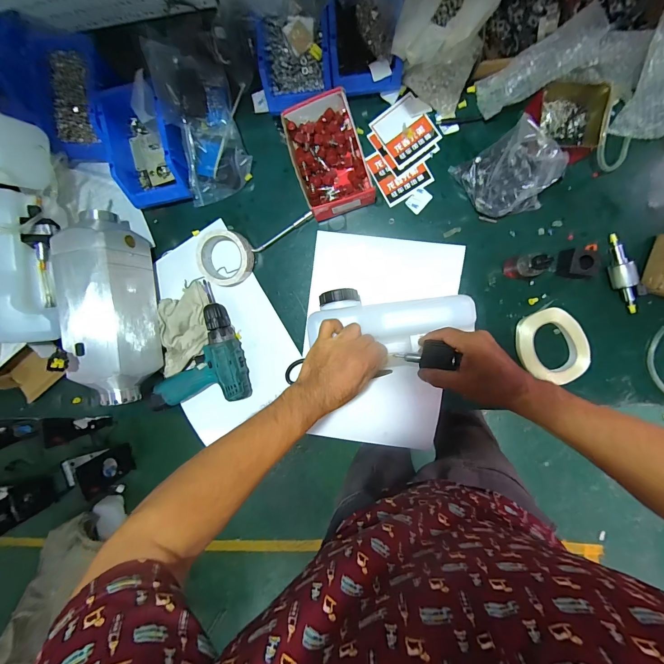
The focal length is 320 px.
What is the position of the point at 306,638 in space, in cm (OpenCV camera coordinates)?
(-1.7, 20.2, 21.2)

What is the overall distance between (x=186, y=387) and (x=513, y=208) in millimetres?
674

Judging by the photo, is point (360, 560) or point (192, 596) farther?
point (192, 596)

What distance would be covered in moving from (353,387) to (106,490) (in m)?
1.433

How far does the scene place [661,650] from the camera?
0.171 m

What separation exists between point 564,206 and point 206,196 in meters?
0.649

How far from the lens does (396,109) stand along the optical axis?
0.565 metres

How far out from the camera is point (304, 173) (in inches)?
21.97

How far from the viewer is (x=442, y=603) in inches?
8.43

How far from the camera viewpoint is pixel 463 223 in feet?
1.858

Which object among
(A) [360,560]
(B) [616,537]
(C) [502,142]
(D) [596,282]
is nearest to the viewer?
(A) [360,560]

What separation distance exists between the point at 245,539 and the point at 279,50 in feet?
5.280

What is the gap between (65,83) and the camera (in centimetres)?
58.8

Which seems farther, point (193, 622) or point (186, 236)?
point (186, 236)

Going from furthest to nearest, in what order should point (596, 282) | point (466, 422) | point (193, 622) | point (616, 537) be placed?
point (616, 537), point (466, 422), point (596, 282), point (193, 622)

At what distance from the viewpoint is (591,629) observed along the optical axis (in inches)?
7.06

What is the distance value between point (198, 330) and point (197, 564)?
133.5cm

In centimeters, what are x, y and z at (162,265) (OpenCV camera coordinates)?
(-34.1, -13.4, 64.6)

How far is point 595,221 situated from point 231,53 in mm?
691

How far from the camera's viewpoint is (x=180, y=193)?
0.586 m

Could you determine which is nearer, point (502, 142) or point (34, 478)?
point (502, 142)

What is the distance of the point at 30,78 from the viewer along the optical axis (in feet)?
1.781

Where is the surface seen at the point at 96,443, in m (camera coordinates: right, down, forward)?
(-1.090, 0.515, 1.486)
